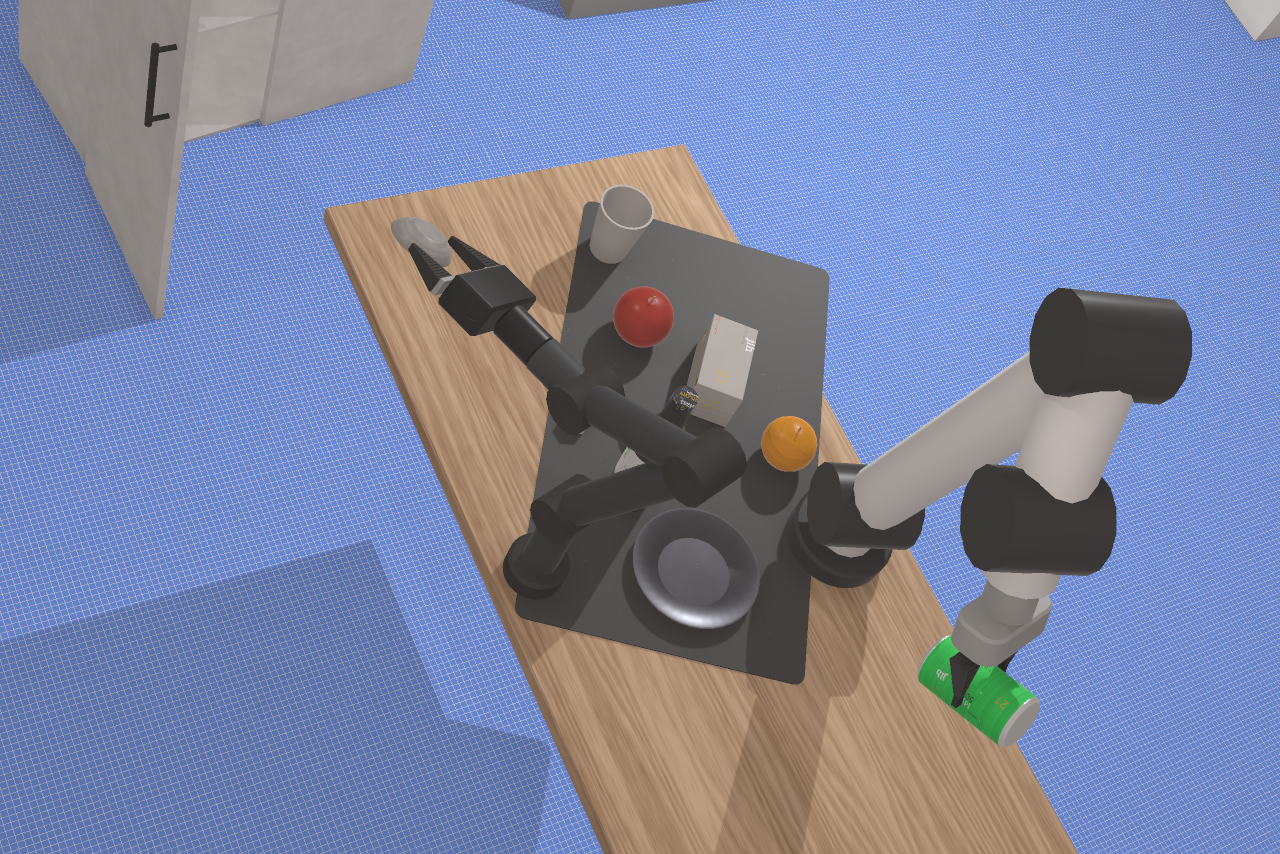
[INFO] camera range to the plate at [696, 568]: 2.11 m
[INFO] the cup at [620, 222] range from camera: 2.33 m
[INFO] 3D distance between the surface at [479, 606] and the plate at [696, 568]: 0.70 m
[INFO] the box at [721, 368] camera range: 2.20 m
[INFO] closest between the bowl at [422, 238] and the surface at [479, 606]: the bowl at [422, 238]
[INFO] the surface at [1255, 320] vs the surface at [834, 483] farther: the surface at [1255, 320]
